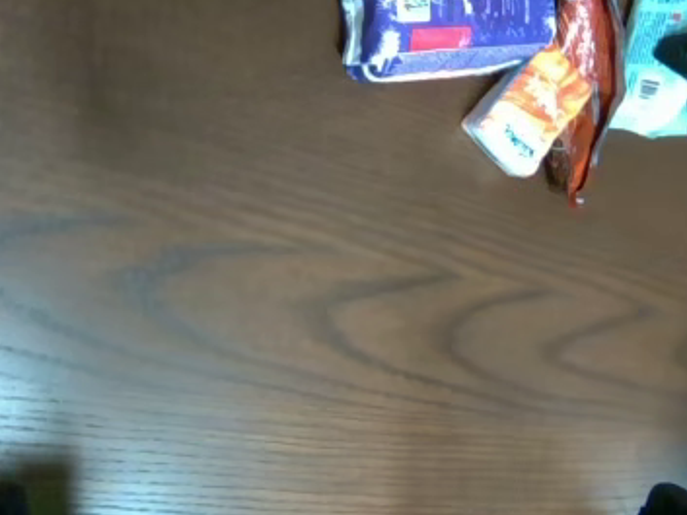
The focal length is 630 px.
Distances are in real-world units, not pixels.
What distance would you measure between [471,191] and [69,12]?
0.267 meters

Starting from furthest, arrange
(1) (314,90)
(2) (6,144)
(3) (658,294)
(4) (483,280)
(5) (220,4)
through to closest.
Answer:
(3) (658,294)
(4) (483,280)
(1) (314,90)
(5) (220,4)
(2) (6,144)

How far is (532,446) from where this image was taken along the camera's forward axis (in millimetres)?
481

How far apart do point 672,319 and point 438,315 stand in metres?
0.237

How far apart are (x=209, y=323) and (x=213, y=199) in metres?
0.072

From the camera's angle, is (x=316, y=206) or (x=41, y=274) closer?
(x=41, y=274)

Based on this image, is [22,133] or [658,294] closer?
[22,133]

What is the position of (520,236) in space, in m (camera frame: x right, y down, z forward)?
(0.128, -0.015, 0.461)

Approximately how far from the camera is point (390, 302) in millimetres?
419

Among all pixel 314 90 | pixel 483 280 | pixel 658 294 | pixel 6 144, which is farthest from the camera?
pixel 658 294

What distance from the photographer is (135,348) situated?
1.153ft

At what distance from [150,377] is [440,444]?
21.0 centimetres

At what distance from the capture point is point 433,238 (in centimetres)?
42.9

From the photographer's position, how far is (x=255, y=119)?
37.2 centimetres

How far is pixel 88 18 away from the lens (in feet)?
1.084

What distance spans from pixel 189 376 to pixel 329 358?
90 mm

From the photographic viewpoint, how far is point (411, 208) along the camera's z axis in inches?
16.55

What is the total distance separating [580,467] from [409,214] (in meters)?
0.262

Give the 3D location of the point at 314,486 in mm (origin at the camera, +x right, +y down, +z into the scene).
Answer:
(-19, 150, 404)

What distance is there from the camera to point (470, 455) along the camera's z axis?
45.6 centimetres

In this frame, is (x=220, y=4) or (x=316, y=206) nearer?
(x=220, y=4)

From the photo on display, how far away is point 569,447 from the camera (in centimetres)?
49.8

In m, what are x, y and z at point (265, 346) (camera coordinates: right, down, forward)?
(-0.048, 0.055, 0.384)
